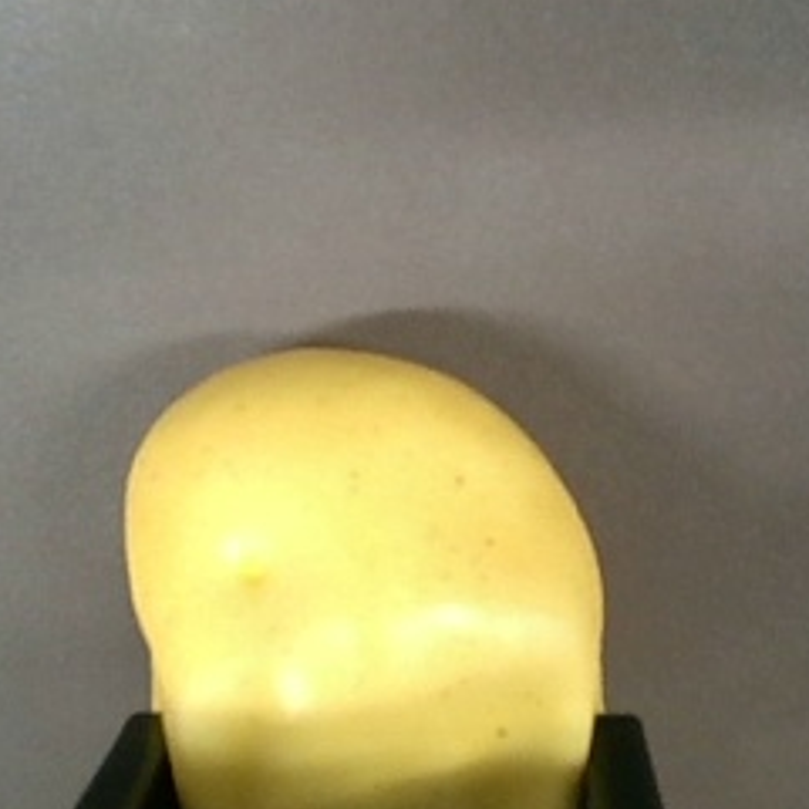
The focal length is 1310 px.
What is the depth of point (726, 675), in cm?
18.1
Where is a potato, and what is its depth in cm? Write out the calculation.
Location: (369, 594)
Endpoints: (173, 745), (600, 686)
Apparent size = √((600 - 173)² + (745 - 686)²) = 431 px
Physical size ≈ 4.7 cm
Distance from the camera = focal length · physical size / apparent size = 1310 · 4.7 / 431 = 14.3 cm
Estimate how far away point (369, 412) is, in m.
0.143
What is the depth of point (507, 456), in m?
0.147
